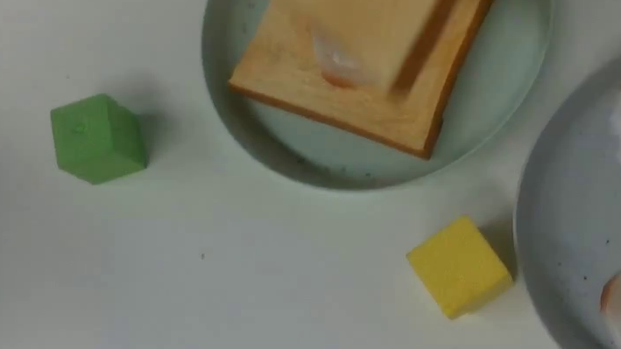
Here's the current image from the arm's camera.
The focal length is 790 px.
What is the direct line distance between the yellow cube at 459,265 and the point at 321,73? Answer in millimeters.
About 130 mm.
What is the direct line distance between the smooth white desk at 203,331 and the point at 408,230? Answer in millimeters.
About 123 mm.
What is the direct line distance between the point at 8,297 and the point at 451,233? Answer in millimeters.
About 269 mm.
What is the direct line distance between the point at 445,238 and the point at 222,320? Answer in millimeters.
About 135 mm.
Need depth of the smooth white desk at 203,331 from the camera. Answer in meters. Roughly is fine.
It's about 0.42 m away.
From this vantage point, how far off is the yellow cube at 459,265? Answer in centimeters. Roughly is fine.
Around 36 cm.
